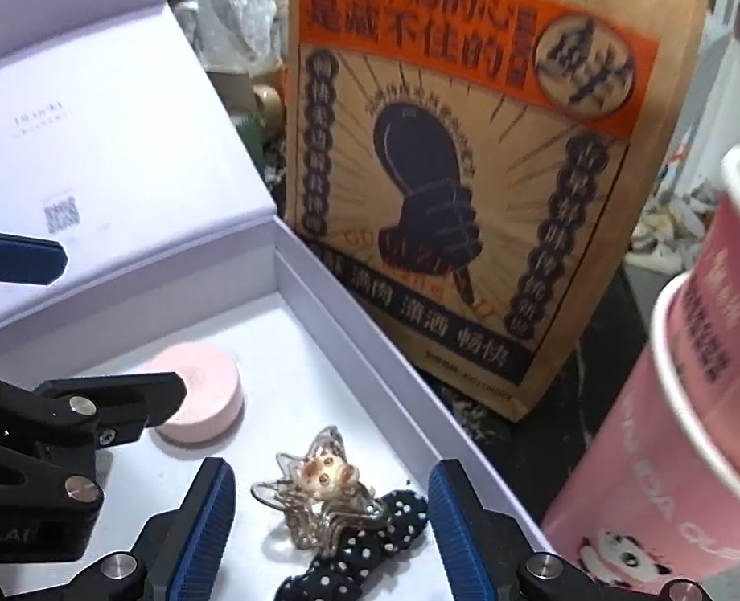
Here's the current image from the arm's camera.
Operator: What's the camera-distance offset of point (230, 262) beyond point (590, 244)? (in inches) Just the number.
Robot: 3.7
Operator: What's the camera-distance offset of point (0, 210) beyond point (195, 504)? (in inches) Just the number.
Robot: 4.9
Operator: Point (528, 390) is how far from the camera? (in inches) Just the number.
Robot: 8.8
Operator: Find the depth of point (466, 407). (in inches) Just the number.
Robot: 9.7
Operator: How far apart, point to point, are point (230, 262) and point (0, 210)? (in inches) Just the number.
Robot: 5.5
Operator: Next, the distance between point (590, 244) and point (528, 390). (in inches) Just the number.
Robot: 3.4
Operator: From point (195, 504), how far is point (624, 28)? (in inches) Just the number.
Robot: 6.7
